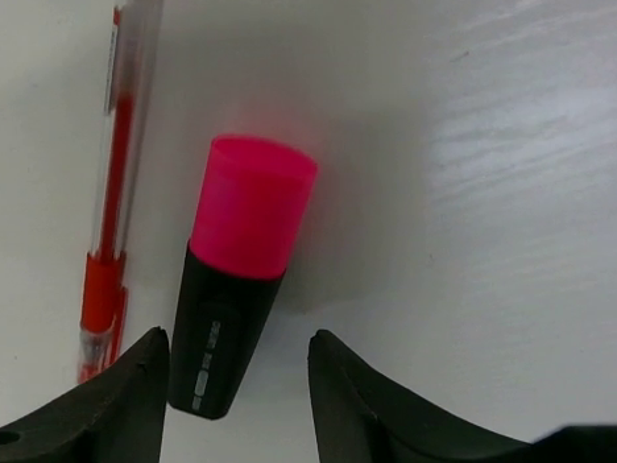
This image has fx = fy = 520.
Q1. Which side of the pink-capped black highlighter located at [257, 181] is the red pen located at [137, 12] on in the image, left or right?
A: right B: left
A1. B

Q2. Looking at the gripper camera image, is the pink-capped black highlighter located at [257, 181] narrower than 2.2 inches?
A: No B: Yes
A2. B

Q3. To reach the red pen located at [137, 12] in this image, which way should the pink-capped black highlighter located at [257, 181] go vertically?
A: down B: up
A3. B

